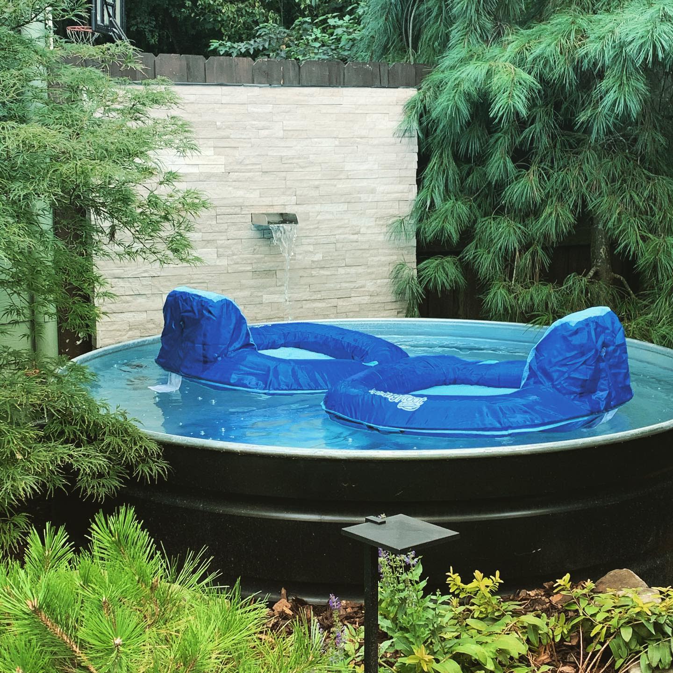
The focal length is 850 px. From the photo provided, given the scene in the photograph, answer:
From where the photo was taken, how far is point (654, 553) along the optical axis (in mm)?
3367

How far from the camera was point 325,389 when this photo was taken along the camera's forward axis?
181 inches

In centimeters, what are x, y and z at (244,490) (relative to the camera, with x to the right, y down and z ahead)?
(-34, 56, 309)

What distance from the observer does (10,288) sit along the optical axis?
2830 millimetres

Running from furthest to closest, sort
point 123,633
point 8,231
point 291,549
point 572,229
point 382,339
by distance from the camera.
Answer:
point 572,229
point 382,339
point 291,549
point 8,231
point 123,633

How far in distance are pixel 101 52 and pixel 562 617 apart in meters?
2.32

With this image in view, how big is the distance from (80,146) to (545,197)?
4.59 m

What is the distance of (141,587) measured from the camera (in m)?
1.32

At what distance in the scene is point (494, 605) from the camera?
2.47m

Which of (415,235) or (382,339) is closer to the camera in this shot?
(382,339)

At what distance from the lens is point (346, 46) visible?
33.6ft

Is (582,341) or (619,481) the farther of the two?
(582,341)

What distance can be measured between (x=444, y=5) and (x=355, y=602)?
532cm

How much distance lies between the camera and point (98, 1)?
6648mm

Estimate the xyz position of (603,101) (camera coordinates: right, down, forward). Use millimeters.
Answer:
(1807, -1592, 5730)

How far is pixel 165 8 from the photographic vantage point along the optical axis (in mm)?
11844

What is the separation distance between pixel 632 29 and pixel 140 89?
12.3ft

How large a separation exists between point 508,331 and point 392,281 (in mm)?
1438

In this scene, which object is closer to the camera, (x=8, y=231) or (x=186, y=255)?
(x=8, y=231)

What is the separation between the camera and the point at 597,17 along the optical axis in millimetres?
5840

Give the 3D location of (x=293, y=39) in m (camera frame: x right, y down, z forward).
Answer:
(-0.55, -3.82, 10.88)

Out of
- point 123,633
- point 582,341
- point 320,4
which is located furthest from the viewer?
point 320,4

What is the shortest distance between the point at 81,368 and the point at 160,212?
0.64m
